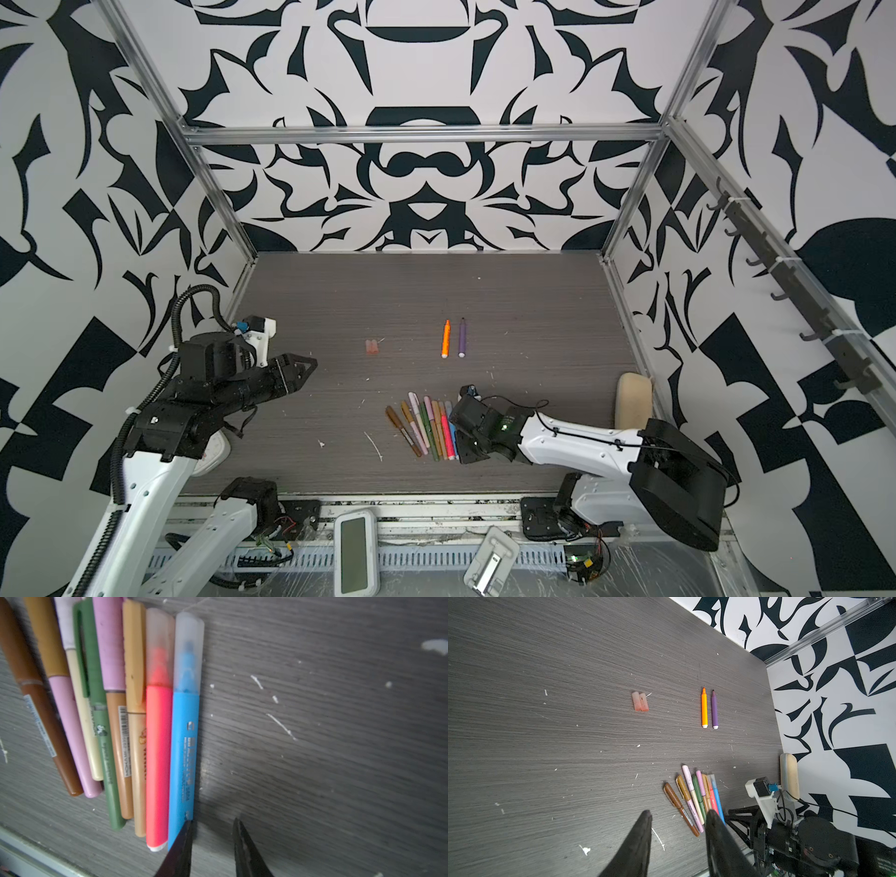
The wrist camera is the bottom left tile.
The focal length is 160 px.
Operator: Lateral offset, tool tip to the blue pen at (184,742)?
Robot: 16 mm left
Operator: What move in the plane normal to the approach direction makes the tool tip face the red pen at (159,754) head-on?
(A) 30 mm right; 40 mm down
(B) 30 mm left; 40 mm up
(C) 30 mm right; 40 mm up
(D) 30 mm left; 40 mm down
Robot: (B)
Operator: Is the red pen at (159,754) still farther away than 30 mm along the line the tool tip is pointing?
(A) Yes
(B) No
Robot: (B)
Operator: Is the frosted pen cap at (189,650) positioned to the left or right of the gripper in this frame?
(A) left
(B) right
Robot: (A)
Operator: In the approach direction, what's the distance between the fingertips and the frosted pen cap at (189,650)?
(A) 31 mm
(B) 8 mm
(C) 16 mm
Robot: (A)
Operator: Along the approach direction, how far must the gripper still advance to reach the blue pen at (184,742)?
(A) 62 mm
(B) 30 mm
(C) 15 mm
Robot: (C)
